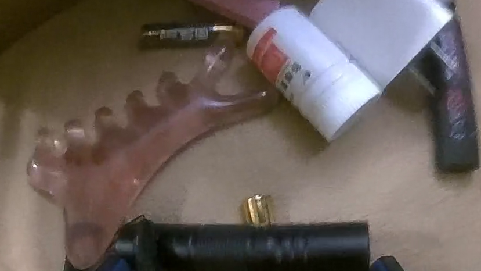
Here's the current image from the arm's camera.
Prompt: Direction check: does moving the black bar @ (454, 109) to the pink comb @ (137, 143) mean going left or right in the image?
Response: left

Prompt: For reaching the white charger plug @ (381, 21), does the black bar @ (454, 109) go up or down in the picture?
Response: up

Prompt: Going from the white charger plug @ (381, 21) to the white tube @ (311, 74), what are the camera-frame left/right, up/down and forward/back distances? I need it in m.
Response: left by 0.025; down by 0.019; forward by 0.002

Prompt: Is the white tube @ (311, 74) too wide to fit between gripper fingers that open to 0.037 metres?
Response: No.

